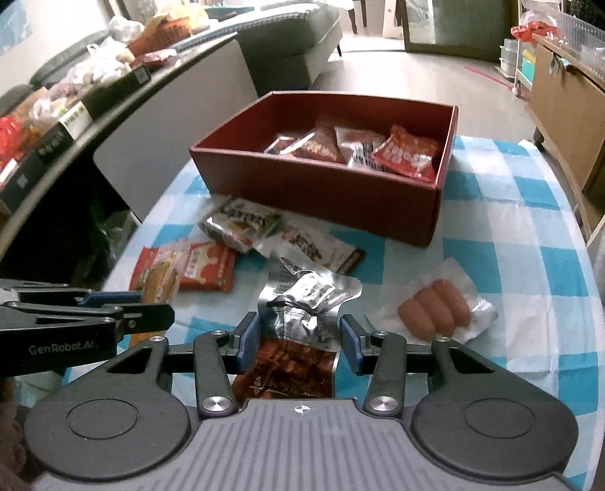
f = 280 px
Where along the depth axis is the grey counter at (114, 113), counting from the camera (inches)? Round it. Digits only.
15
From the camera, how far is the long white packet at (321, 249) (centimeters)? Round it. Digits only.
25
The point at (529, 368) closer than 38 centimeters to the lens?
Yep
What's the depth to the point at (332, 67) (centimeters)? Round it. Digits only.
131
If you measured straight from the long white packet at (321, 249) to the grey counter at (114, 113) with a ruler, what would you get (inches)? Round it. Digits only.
17
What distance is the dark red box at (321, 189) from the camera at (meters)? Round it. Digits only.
0.25
